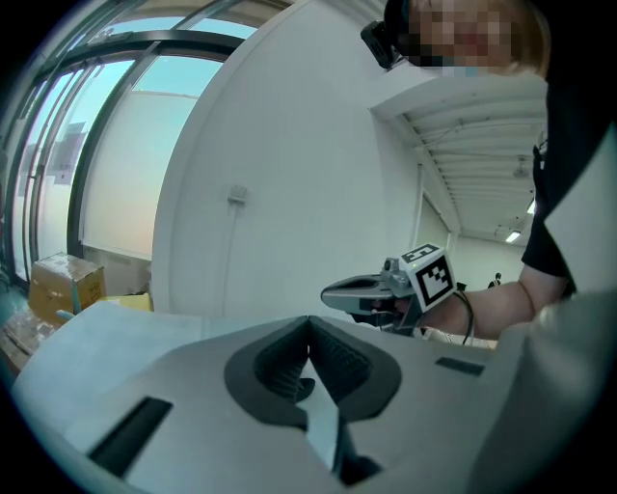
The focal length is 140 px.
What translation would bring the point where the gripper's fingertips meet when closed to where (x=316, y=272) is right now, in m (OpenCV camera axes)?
(0.053, 0.126, 0.854)

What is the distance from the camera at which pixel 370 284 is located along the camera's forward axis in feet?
0.765

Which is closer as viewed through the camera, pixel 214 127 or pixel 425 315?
pixel 425 315

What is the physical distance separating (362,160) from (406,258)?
3.660ft

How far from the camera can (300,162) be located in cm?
78.2

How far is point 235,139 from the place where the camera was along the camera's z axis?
0.593 meters

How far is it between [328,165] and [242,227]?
65.8 cm

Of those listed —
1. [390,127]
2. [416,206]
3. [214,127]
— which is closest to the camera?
[214,127]

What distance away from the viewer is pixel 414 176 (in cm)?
149.7

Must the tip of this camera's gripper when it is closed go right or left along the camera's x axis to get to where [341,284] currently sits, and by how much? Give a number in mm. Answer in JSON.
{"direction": "right", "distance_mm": 51}

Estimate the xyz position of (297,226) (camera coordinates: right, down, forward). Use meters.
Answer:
(-0.059, -0.115, 0.843)

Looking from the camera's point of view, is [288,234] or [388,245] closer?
[288,234]

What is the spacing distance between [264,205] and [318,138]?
1.849 ft

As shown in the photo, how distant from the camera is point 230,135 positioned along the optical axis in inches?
22.73

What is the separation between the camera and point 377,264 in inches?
51.71

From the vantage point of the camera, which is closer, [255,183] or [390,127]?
[255,183]

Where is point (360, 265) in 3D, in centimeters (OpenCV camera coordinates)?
(44.3, 16.9, 118.3)

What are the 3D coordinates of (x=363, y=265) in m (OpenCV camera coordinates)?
(0.487, 0.173, 1.206)

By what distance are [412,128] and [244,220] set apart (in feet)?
6.667

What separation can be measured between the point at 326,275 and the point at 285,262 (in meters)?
0.328

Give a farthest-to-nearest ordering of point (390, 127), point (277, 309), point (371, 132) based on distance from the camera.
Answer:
point (390, 127) → point (371, 132) → point (277, 309)

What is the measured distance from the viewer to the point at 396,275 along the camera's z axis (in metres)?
0.193

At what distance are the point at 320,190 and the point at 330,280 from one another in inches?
24.63

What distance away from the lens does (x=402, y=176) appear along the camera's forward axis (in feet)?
4.408

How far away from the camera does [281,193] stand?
30.14 inches

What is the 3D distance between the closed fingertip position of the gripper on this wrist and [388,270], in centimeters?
16.3

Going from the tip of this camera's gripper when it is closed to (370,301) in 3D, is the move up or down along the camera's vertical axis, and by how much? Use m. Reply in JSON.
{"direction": "down", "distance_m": 0.023}
